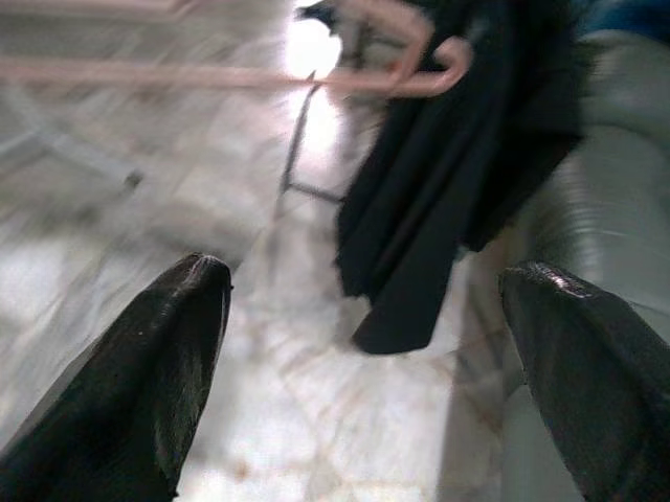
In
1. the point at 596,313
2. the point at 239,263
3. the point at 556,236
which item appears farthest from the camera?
the point at 239,263

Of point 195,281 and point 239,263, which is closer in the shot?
point 195,281

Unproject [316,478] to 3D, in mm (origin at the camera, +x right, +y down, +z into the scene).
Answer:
(-31, 416, 768)

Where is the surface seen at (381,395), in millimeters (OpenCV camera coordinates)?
(98, 306, 880)

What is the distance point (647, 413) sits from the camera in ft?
0.20

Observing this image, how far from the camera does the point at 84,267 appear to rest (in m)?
0.93

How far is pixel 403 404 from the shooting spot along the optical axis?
87.9cm

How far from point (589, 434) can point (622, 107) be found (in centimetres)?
106.8

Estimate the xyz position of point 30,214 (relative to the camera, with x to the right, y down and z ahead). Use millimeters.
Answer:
(-708, -77, 995)

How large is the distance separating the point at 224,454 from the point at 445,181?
0.61m

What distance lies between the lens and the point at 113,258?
3.150 feet

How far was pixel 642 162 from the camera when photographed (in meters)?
0.85

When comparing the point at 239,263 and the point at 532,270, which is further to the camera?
the point at 239,263

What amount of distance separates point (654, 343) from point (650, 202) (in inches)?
36.83

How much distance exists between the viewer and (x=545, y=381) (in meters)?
0.08

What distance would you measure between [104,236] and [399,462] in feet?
2.67

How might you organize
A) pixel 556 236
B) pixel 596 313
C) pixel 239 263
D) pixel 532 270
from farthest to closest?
1. pixel 239 263
2. pixel 556 236
3. pixel 532 270
4. pixel 596 313

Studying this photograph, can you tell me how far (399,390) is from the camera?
2.935 feet

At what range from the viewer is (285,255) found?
3.491ft

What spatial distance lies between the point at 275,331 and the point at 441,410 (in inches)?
15.14

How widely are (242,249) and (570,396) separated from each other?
1011mm

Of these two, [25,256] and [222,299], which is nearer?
[222,299]

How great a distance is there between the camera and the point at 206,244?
1039 mm
